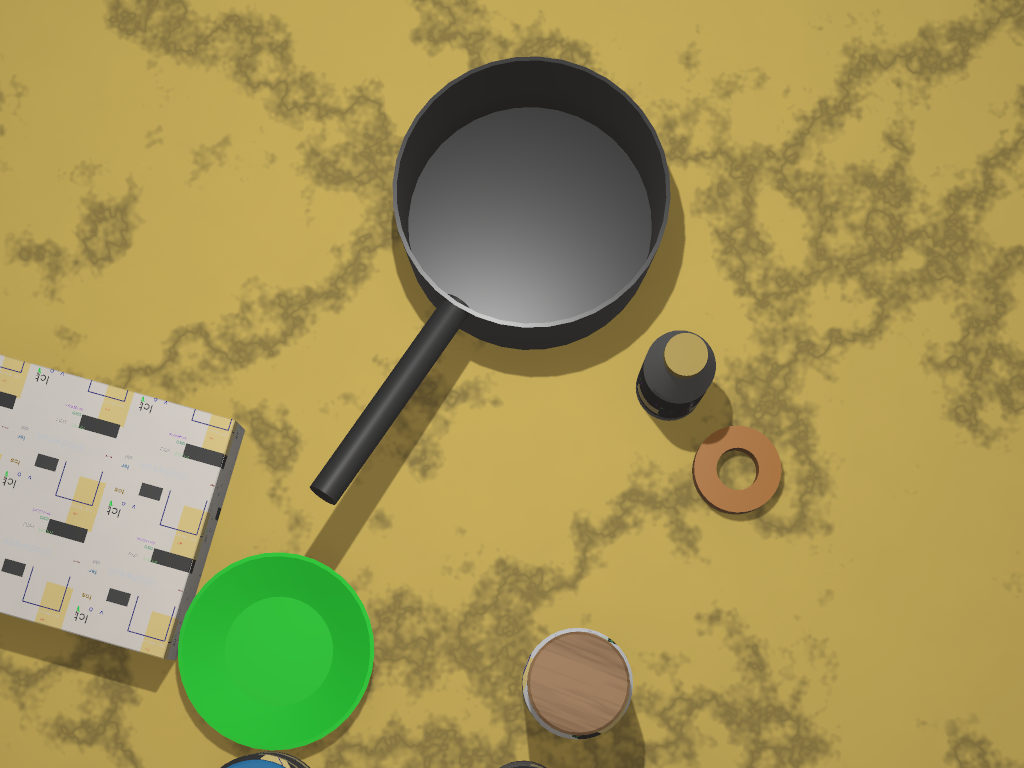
spatial distance pixel 353,724 to the bottle @ 675,375 (meters)	0.4
camera-to-jar @ 577,683 distance (meters)	1.4
the plate @ 276,651 distance from lens (meters)	1.6
